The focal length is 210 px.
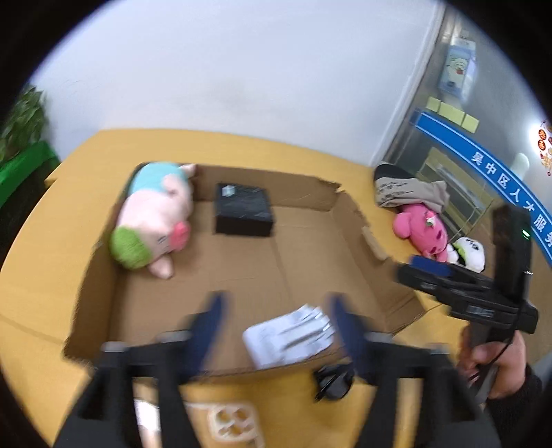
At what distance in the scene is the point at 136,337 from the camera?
0.195m

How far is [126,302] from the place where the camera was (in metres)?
0.219

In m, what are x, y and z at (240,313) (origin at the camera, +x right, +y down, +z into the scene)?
(-0.049, 0.101, 0.269)

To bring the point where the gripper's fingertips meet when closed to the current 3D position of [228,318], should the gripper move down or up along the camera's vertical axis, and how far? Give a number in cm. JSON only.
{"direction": "down", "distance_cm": 7.0}

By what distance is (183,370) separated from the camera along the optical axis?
6.1 centimetres

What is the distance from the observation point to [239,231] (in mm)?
363

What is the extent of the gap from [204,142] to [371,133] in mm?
767

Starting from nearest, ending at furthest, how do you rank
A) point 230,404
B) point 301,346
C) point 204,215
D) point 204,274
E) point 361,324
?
point 361,324 → point 230,404 → point 301,346 → point 204,274 → point 204,215

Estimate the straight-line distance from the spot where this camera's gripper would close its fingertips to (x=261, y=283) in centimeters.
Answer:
18.8

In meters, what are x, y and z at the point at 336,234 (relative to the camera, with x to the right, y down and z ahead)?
(0.131, -0.007, 0.457)

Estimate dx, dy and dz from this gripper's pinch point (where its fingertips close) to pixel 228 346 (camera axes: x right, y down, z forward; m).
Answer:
(-0.059, 0.098, 0.100)

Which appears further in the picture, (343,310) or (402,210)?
(402,210)

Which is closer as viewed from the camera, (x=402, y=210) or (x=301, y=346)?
(x=301, y=346)

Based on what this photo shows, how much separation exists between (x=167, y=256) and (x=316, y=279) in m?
0.241

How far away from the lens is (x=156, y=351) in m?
0.062

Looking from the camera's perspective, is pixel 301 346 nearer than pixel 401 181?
Yes

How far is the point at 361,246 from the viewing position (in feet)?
1.304

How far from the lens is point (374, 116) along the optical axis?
80.8cm

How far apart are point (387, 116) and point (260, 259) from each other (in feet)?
3.160

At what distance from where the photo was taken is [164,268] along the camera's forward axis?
0.267 meters

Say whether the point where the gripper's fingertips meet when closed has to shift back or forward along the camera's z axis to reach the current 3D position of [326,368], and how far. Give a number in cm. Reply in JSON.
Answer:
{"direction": "forward", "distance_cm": 9.6}

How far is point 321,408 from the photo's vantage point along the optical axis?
203 millimetres

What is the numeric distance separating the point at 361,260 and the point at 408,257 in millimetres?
224

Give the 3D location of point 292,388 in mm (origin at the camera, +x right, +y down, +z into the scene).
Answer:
(19, 189, 218)

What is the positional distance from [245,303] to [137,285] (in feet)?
0.513

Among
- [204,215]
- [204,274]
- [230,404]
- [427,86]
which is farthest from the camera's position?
[427,86]

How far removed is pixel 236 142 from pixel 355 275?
615 mm
